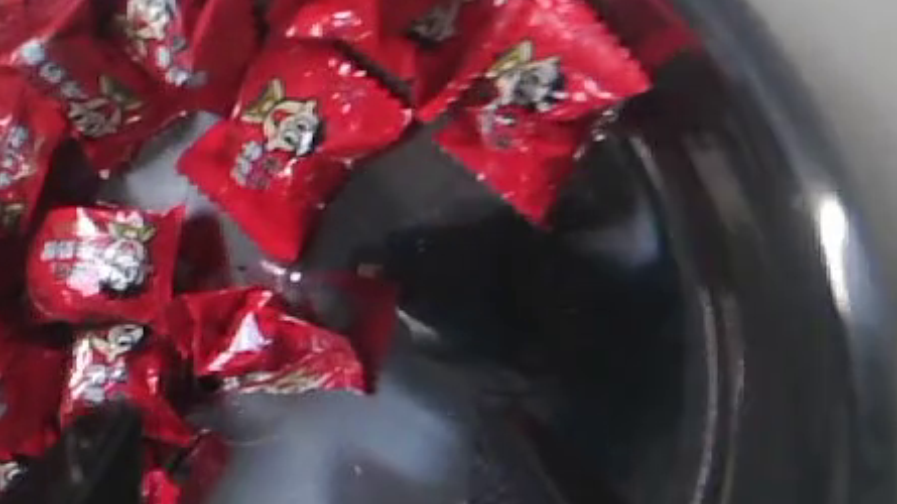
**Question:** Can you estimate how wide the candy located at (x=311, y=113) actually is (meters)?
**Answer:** 0.026 m.

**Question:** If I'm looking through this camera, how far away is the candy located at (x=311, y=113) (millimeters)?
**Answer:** 190 mm.

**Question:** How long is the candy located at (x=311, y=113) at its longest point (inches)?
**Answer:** 1.5 in.

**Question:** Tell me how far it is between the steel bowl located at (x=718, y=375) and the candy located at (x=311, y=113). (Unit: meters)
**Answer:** 0.089 m.

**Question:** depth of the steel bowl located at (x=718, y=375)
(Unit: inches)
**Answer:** 7.1 in.

